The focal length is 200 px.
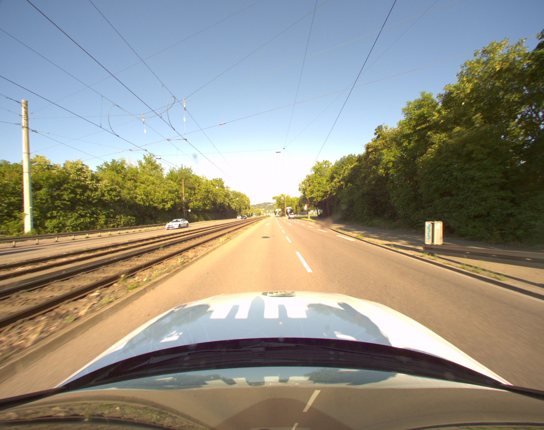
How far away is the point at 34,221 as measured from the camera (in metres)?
18.9

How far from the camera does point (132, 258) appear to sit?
23.5 feet

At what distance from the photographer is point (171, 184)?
160 ft

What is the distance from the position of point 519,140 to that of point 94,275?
1702cm

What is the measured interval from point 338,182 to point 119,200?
1314 inches

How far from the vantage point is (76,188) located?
22575mm

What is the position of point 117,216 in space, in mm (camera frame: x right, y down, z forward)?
(-21875, 356, 28076)

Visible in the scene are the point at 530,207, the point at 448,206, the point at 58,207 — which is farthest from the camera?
the point at 58,207

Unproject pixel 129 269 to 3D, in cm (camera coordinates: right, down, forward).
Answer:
(-351, 133, 487)

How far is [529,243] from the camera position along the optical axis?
7.11 metres

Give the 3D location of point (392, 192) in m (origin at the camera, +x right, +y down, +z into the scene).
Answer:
(10.82, -1.98, 18.95)

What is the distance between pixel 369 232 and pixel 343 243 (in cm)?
492

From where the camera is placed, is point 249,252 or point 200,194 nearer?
point 249,252

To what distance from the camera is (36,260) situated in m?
7.04

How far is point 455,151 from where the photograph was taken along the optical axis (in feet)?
32.2

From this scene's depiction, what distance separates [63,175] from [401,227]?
33269mm

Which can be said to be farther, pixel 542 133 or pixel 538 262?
pixel 542 133

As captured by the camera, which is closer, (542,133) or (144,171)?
(542,133)

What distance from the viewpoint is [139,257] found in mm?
7294

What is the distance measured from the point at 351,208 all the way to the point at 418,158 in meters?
14.3

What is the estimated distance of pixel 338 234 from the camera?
1453cm

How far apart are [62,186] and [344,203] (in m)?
32.1

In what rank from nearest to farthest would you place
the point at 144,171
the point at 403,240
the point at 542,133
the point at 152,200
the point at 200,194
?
the point at 542,133, the point at 403,240, the point at 152,200, the point at 144,171, the point at 200,194
